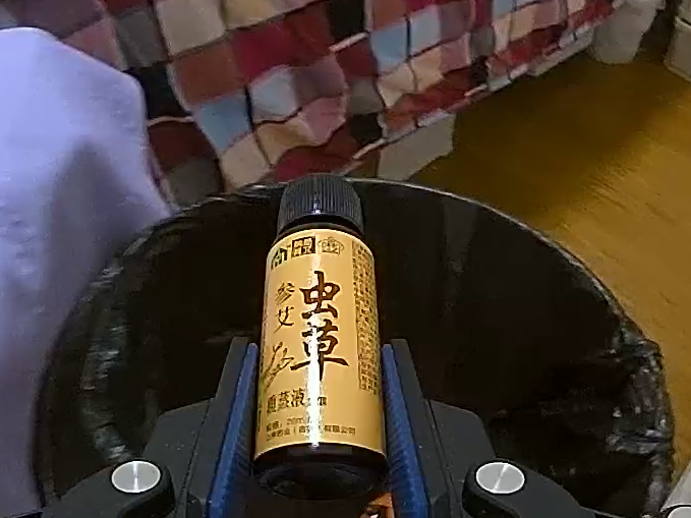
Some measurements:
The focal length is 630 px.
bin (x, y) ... <575, 323>
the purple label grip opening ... not in this picture
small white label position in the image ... no small white label in this image
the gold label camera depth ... 10.9 cm
